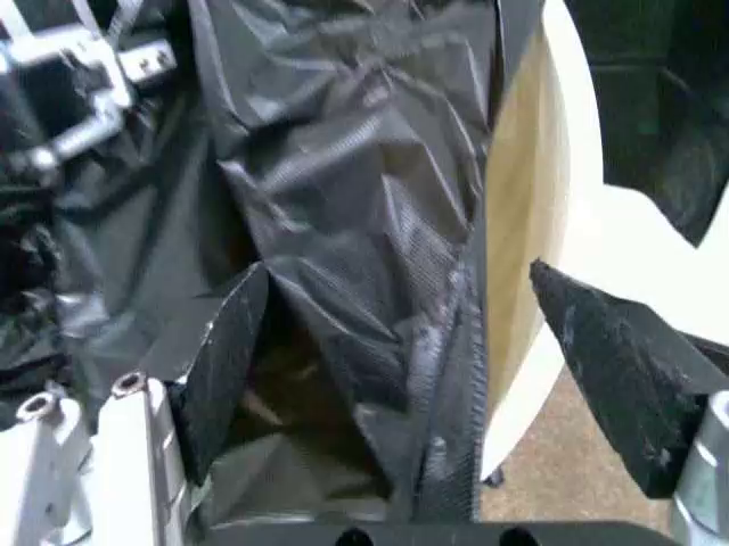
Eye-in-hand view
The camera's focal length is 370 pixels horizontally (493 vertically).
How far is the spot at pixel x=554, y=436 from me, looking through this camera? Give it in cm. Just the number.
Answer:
53.1
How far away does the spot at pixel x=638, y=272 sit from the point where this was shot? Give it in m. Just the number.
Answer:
0.503
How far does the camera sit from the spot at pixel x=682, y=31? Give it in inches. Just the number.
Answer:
13.5
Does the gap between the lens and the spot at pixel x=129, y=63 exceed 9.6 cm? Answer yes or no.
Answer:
yes
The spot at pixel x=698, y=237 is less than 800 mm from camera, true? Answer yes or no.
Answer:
yes
